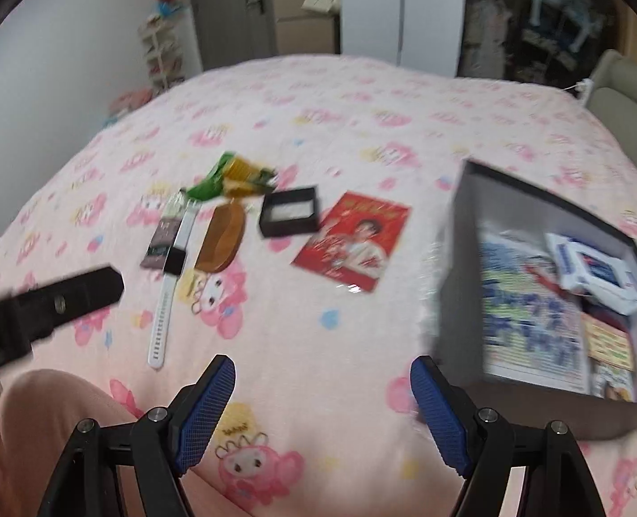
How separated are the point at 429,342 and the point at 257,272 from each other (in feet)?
0.605

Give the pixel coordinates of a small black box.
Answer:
[289, 211]

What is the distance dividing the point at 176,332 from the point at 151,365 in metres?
0.042

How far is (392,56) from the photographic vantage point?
4.695 ft

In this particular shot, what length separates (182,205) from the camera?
0.357 meters

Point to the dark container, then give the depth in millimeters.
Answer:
(459,292), 186 millimeters

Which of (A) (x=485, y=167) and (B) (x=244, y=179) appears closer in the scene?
(A) (x=485, y=167)

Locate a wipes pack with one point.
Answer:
(593, 274)

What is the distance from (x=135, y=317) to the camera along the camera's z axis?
0.248 metres

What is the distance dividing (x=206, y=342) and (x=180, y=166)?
0.341m

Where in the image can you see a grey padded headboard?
(629, 113)

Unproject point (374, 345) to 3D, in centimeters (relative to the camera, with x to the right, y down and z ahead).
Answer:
(4.8, 7.5, 22.6)

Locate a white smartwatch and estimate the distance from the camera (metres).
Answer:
[168, 287], 0.275 metres

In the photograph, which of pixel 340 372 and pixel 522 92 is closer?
pixel 340 372

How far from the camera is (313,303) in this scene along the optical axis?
25.6cm

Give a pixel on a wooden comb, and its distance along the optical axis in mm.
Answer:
(222,238), 318 mm

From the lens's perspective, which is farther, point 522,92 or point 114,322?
point 522,92

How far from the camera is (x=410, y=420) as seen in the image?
186 millimetres

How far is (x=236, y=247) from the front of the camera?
308 millimetres

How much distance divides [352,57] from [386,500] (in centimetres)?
131.8

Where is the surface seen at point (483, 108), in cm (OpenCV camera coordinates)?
(50.3, -48.3, 65.2)

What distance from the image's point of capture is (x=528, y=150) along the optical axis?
47.5cm

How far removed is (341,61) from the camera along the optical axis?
2.985 feet
